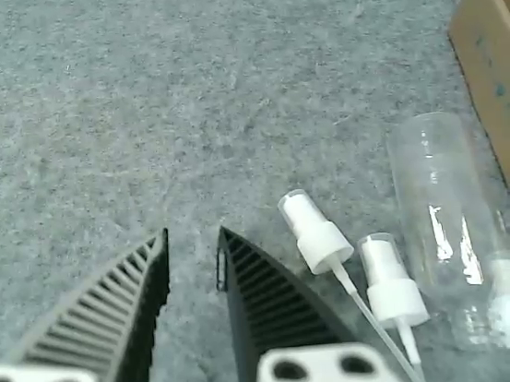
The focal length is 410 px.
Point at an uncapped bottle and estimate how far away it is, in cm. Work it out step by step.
Pixel: (450, 216)
Endpoints: (424, 115), (481, 345)
Size in the image = √((481 - 424)² + (345 - 115)²) = 237 px
True size ≈ 11.2 cm
Distance from the camera = focal length × true size / size in the image = 410 × 11.2 / 237 = 19.4 cm
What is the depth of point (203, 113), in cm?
24.7
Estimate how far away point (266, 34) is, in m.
0.275
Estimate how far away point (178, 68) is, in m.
0.265
